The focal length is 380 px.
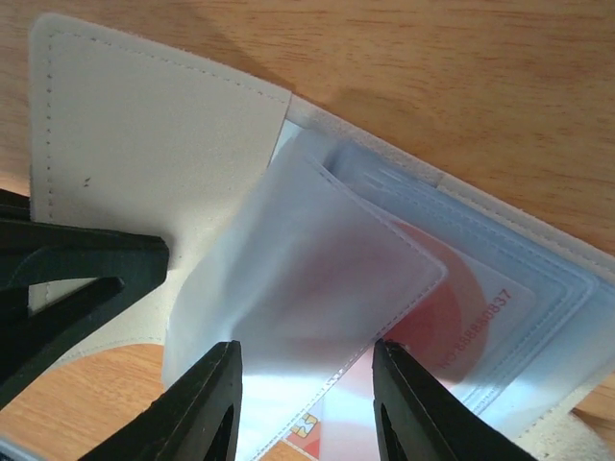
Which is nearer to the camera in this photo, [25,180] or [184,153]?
[184,153]

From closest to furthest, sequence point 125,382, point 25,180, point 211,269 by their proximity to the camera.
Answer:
point 211,269 → point 25,180 → point 125,382

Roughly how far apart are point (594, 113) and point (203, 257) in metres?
0.11

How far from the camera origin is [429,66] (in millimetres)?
84

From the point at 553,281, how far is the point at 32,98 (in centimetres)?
12.6

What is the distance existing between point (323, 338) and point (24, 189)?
131mm

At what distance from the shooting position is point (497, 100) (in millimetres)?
82

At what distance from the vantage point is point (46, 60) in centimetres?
8.2

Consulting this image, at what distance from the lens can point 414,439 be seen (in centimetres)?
6.4

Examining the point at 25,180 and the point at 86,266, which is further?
the point at 25,180

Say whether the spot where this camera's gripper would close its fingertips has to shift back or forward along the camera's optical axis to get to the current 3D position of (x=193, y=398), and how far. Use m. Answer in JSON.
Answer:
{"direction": "back", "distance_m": 0.031}

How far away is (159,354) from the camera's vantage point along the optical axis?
0.501 feet

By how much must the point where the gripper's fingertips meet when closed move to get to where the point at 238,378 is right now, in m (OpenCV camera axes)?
(-0.018, 0.005, 0.001)

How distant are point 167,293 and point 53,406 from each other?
0.13 m

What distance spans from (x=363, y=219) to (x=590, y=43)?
5.7 cm

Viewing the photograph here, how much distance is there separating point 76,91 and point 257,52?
44 mm

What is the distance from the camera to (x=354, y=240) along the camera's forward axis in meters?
0.10

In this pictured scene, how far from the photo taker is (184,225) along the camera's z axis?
115 millimetres

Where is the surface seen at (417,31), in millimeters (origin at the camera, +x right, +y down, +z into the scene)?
(25, -43, 82)

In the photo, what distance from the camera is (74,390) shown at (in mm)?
186

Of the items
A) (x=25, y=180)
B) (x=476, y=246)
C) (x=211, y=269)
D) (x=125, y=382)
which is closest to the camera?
(x=476, y=246)

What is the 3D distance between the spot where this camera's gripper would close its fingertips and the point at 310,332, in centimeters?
0.8

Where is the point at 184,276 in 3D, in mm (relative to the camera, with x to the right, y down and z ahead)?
(-40, 16, 125)

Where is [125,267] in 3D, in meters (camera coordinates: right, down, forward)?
(-0.049, 0.011, 0.103)

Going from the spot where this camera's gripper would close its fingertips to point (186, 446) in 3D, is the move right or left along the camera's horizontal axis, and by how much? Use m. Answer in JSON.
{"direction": "left", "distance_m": 0.019}

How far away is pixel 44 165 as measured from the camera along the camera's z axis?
8.7 cm

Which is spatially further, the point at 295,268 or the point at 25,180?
the point at 25,180
